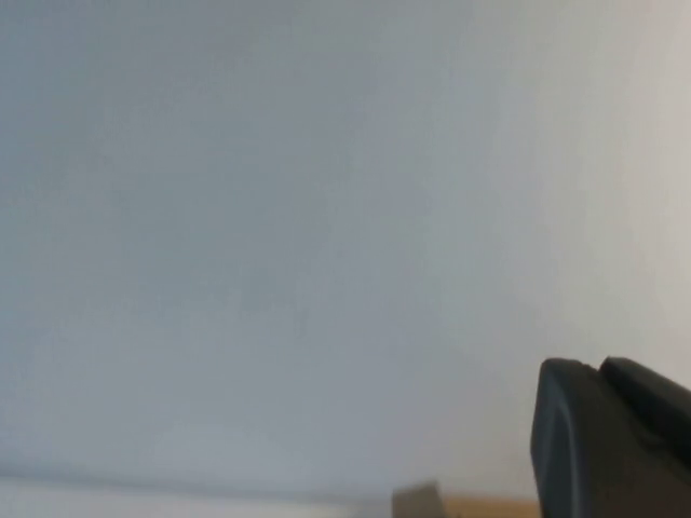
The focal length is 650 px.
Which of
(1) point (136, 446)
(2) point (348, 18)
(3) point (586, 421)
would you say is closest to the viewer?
(3) point (586, 421)

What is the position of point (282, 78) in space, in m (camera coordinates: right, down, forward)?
(-0.063, -0.207, 0.695)

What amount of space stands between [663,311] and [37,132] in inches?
29.96

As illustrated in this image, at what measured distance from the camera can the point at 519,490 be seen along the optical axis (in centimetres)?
88.4

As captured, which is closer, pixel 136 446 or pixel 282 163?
pixel 282 163

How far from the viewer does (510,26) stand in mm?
717

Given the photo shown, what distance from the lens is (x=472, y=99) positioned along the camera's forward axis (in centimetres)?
73.1

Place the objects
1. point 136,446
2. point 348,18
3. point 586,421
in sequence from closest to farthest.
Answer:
1. point 586,421
2. point 348,18
3. point 136,446

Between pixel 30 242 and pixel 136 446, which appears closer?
pixel 30 242

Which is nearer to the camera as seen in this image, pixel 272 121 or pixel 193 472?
pixel 272 121

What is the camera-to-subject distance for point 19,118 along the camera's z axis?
681 millimetres

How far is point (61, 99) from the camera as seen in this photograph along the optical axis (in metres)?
0.680

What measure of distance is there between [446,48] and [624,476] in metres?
0.699

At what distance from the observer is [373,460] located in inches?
33.56

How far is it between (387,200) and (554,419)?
2.148 feet

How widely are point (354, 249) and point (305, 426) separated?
23.9cm

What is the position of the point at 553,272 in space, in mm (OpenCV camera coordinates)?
(258, -1, 802)

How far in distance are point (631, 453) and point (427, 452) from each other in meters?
0.811

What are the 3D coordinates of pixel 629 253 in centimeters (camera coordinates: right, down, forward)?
(35.2, -2.5, 80.6)

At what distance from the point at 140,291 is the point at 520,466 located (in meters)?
0.538

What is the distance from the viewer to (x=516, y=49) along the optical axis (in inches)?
28.50

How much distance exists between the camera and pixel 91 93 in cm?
68.1

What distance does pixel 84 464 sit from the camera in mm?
814
